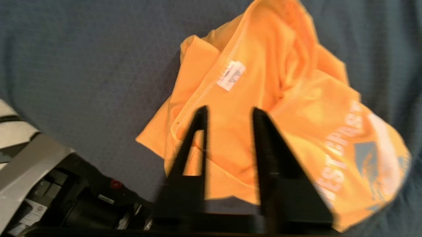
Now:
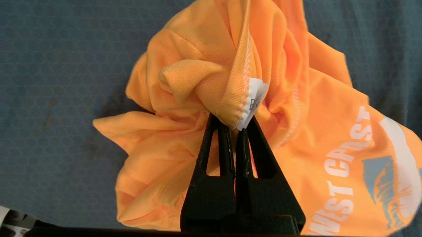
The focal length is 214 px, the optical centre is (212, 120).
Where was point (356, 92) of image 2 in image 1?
[350, 90]
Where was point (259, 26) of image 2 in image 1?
[291, 33]
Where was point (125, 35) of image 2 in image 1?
[197, 32]
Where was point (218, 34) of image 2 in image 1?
[265, 35]
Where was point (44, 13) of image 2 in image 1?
[148, 12]
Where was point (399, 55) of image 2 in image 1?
[385, 72]
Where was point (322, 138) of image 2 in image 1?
[325, 118]
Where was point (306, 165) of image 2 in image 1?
[312, 137]
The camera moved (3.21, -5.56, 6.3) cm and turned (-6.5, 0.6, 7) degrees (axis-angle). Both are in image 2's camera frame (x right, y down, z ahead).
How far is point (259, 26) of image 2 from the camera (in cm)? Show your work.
Match in image 1: (291, 33)
Lens distortion: small
Corrected for the turn = (291, 33) rotated by (6.5, -0.6, -7) degrees = (280, -6)
Shift in y = -6 - 26 = -32 px
Pixels from centre = -6 - 120 = -126 px
Depth = (focal length × move down - pixels from centre × move ahead) / shift = (214 × (-5.56) - (-126) × 6.3) / (-32) = (-1189.84 - (-793.8)) / (-32) = -396.04 / (-32) = 12.4 cm
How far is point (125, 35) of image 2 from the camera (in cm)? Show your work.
Match in image 1: (197, 32)
Lens distortion: small
Corrected for the turn = (197, 32) rotated by (6.5, -0.6, -7) degrees = (181, 5)
Shift in x = 181 - 125 = 56 px
Pixels from centre = 181 - 212 = -31 px
Depth = (focal length × move right - pixels from centre × move ahead) / shift = (214 × 3.21 - (-31) × 6.3) / 56 = (686.94 - (-195.3)) / 56 = 882.24 / 56 = 15.8 cm
